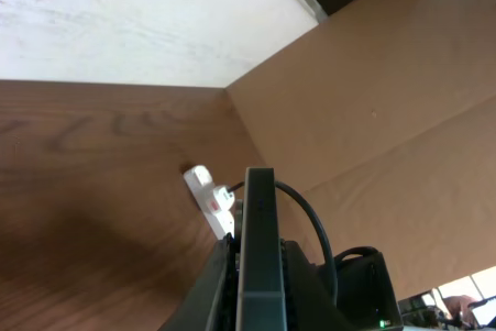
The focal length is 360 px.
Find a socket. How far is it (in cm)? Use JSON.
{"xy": [208, 191], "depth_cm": 72.0}
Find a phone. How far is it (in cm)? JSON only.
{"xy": [257, 232], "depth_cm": 8.6}
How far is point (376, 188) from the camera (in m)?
1.025
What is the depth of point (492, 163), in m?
0.921
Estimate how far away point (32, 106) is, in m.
0.501
